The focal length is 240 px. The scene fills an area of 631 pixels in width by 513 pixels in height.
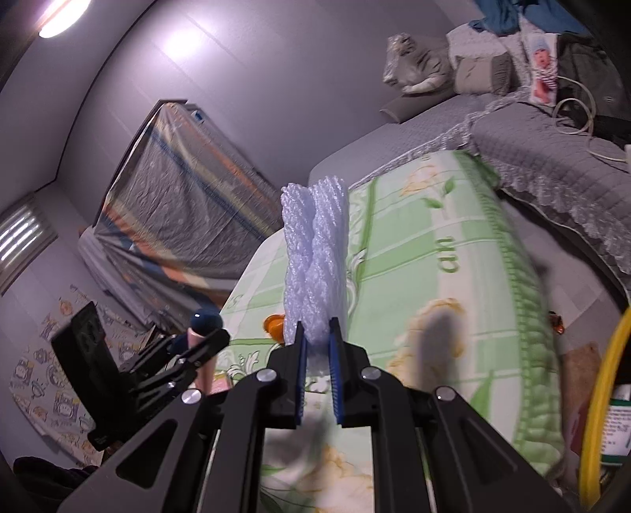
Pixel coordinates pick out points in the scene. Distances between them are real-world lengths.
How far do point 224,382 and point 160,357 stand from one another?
0.240 meters

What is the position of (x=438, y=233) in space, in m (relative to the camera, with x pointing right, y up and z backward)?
(0.174, 0.049, -0.311)

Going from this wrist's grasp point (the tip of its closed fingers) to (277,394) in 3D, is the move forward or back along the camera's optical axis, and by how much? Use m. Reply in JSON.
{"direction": "back", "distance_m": 0.057}

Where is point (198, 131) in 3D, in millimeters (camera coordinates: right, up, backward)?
(-780, 915, -1295)

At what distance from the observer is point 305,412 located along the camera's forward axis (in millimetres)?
258

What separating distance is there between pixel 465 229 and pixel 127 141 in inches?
108.79

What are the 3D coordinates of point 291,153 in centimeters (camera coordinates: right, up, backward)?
(-19.9, 94.9, -184.0)

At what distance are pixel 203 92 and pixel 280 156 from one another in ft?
3.032

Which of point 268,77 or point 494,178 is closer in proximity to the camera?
point 494,178

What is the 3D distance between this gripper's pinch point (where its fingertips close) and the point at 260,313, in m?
0.416

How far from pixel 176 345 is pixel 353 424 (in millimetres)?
211

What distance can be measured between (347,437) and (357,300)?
19.4cm

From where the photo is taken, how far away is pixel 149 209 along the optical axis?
4.989ft

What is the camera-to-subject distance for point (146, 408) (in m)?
0.119

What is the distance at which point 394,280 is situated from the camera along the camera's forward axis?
1.044 ft

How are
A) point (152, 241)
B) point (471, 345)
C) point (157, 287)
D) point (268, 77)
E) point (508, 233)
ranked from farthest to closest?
1. point (157, 287)
2. point (152, 241)
3. point (268, 77)
4. point (508, 233)
5. point (471, 345)

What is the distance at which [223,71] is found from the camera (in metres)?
1.377

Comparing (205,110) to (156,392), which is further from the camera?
(205,110)

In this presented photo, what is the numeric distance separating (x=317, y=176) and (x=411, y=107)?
2.830 feet

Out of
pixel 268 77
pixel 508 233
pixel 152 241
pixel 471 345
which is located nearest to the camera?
pixel 471 345

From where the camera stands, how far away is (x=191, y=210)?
1.550 metres

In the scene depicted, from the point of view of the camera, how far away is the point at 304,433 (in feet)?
0.769

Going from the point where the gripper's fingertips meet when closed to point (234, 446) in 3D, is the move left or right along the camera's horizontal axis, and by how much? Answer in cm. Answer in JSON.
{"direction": "left", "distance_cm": 2.1}

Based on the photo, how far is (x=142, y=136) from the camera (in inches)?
46.89

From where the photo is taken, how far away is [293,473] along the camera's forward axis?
0.197 metres

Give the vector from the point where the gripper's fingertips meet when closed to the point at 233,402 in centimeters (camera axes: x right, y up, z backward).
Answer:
(-2.6, -0.4, 6.7)

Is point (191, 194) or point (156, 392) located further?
point (191, 194)
